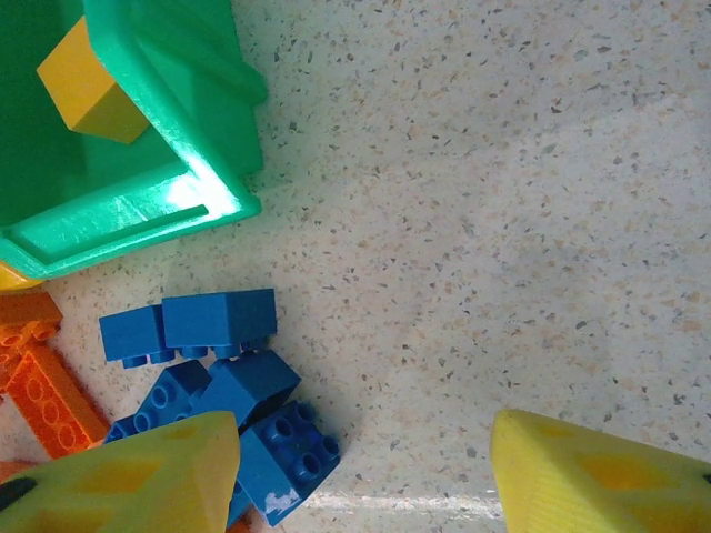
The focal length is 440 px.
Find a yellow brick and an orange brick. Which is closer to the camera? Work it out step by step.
Yellow brick: pixel (92, 104), depth: about 17.4 cm
Orange brick: pixel (30, 317), depth: about 22.1 cm
Compare the depths: 17.4 < 22.1
Closer to the camera: yellow brick
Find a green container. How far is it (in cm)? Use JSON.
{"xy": [84, 200], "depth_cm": 16.1}
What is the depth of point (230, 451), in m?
0.089
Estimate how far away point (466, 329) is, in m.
0.156
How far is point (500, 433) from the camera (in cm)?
8.8
